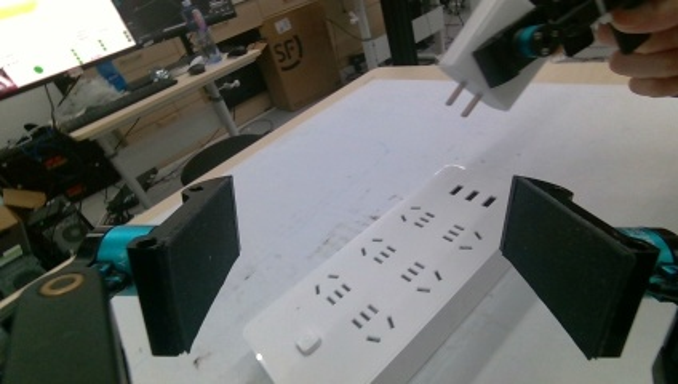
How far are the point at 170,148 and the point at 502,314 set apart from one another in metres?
1.91

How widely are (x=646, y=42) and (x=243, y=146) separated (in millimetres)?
1088

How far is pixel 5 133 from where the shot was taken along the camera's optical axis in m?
2.26

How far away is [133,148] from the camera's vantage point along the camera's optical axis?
5.543 feet

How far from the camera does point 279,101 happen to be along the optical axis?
278.0 cm

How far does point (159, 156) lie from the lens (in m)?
1.79

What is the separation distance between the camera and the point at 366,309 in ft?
0.68

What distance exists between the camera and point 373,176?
1.232ft

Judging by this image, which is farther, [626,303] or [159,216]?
[159,216]

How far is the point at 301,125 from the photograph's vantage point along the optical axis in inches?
21.78

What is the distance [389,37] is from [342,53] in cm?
152.5

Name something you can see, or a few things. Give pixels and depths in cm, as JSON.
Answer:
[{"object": "power strip", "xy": [389, 280], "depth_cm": 21.9}]

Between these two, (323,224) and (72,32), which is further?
(72,32)

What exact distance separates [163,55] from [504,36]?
248.4cm

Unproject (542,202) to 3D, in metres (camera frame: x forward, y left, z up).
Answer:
(0.086, -0.050, -0.003)

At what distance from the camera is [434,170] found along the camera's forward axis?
0.35 metres

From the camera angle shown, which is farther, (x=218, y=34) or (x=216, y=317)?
(x=218, y=34)

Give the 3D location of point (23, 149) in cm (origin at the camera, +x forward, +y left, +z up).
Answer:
(211.4, 194.0, 26.1)
